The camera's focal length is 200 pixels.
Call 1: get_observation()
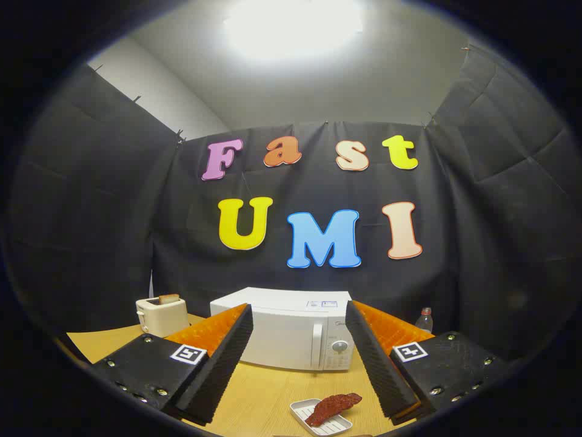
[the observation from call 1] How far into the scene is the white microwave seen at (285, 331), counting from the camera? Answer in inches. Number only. 15.8
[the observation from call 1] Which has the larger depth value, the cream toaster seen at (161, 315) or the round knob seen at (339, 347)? cream toaster
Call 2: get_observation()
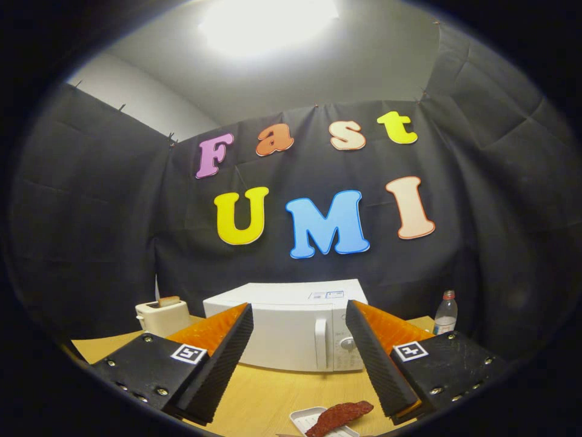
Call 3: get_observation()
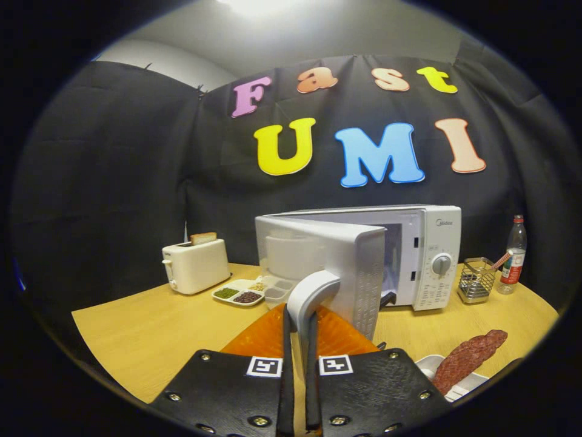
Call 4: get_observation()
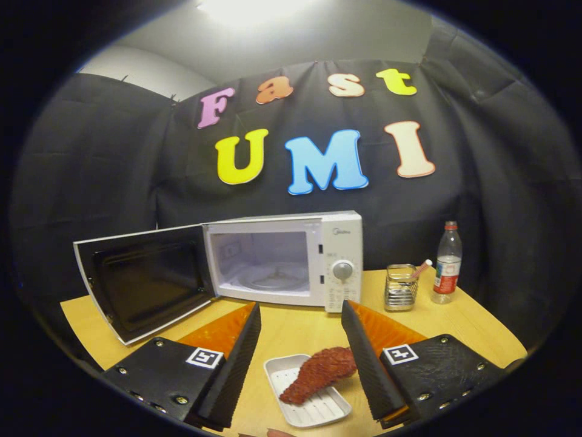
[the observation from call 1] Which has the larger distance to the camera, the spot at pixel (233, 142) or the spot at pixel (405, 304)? spot at pixel (233, 142)
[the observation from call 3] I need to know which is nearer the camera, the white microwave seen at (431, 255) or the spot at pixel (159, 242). white microwave seen at (431, 255)
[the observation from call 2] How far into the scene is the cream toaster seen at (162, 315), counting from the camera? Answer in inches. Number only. 19.3
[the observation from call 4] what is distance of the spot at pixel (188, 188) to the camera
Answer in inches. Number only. 38.7
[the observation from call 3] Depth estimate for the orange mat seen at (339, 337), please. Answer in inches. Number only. 3.4
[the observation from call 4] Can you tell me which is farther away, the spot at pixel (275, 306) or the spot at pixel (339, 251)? spot at pixel (275, 306)
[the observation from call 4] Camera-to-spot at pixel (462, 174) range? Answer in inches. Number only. 21.4
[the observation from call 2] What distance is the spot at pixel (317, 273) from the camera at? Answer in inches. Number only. 30.8
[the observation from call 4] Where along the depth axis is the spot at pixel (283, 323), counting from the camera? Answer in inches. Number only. 13.8
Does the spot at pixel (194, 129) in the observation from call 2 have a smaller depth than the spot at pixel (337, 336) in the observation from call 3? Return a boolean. False
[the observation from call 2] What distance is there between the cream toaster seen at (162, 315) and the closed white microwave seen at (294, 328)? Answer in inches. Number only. 19.1
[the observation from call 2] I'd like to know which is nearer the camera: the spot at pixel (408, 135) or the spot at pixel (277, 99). spot at pixel (408, 135)
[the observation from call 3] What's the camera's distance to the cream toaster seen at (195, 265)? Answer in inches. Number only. 20.3
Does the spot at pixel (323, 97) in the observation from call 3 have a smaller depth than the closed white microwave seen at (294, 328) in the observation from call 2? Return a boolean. False
